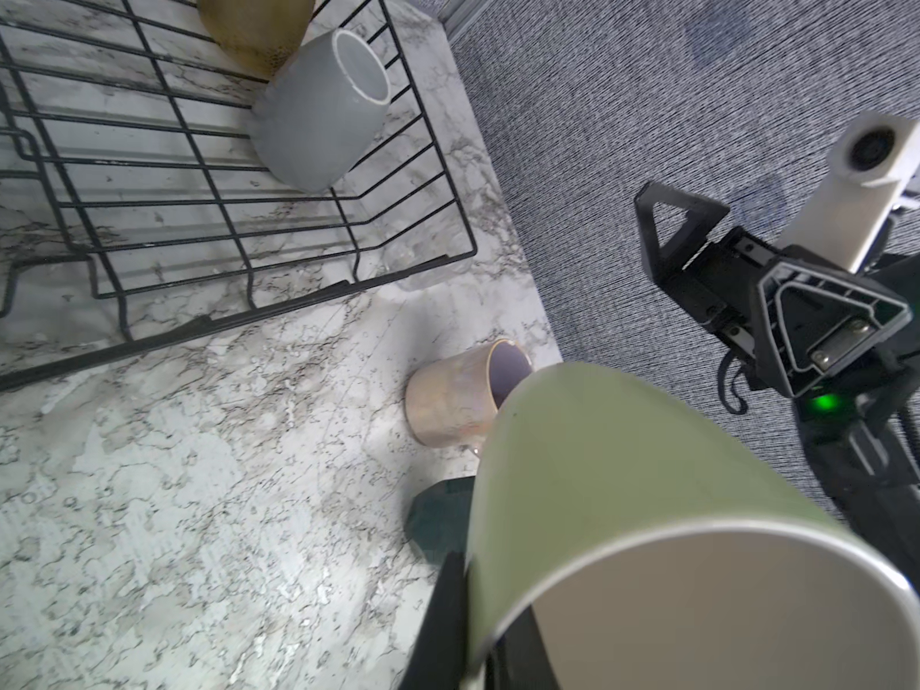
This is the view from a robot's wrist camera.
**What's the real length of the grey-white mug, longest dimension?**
~12.1 cm

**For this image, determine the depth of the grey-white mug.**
~28.4 cm

